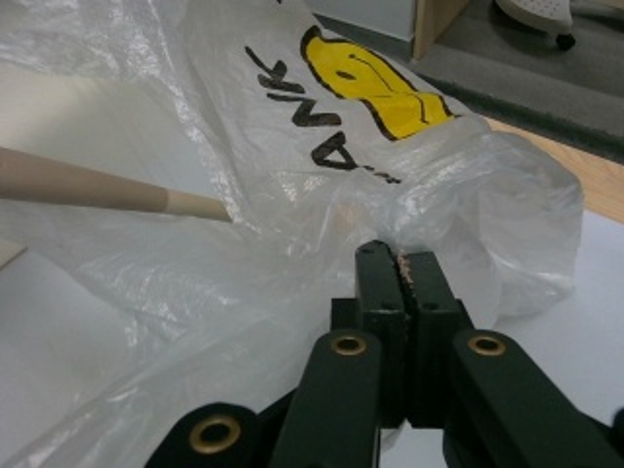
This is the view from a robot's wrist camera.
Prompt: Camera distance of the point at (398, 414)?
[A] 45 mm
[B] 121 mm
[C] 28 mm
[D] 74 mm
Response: D

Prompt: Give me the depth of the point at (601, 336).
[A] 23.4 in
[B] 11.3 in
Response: B

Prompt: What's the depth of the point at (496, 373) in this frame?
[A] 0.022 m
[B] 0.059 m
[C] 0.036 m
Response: B

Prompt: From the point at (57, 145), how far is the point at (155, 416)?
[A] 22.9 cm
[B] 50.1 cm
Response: A

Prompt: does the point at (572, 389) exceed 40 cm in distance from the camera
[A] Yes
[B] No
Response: B

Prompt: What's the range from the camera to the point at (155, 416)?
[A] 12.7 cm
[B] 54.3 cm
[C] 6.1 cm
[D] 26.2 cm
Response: D

